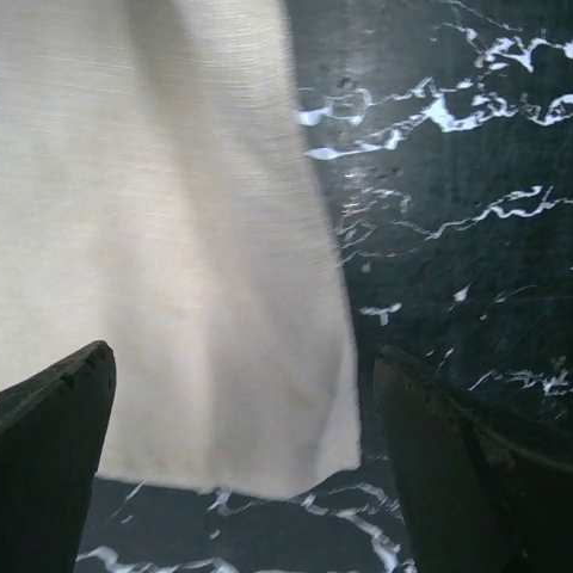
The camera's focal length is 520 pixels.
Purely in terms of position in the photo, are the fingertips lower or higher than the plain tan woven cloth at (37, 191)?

lower

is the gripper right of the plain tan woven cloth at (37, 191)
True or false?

true

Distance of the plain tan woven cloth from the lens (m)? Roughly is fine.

0.19 m

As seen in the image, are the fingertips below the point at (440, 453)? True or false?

false

